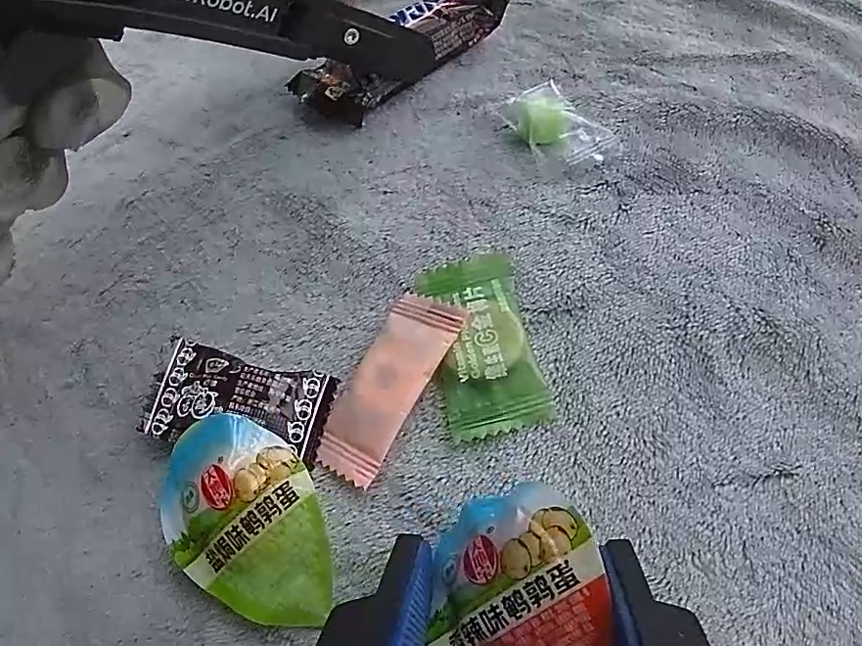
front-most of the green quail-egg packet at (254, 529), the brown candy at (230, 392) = green quail-egg packet
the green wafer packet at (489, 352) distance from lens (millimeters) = 142
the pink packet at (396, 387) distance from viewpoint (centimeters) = 14.0
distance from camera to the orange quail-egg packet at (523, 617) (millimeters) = 100
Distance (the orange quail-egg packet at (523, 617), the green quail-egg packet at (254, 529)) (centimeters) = 5.9
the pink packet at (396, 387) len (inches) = 1.9
